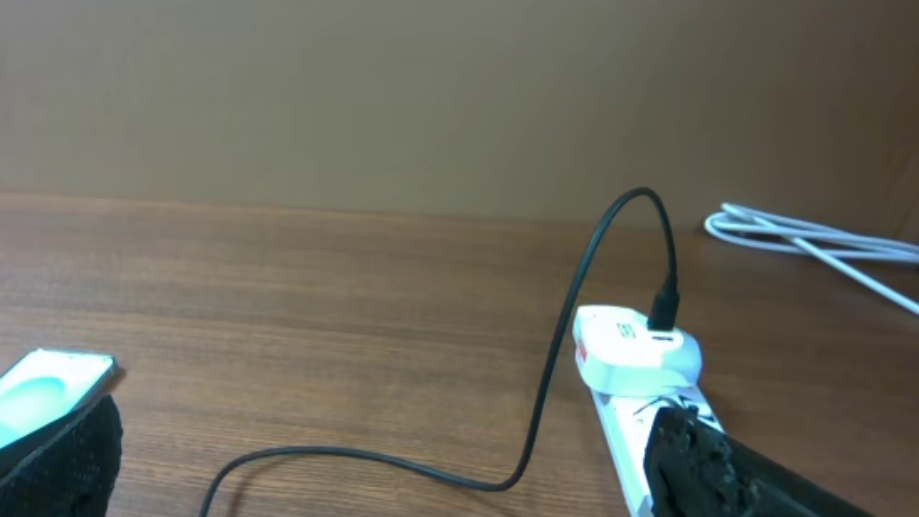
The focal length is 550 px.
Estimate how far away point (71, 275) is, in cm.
50.3
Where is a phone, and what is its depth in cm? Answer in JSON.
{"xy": [56, 378], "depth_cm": 36.4}
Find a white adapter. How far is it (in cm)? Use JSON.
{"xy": [638, 361], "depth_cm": 32.6}
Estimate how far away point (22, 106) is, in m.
0.628
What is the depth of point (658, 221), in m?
0.624
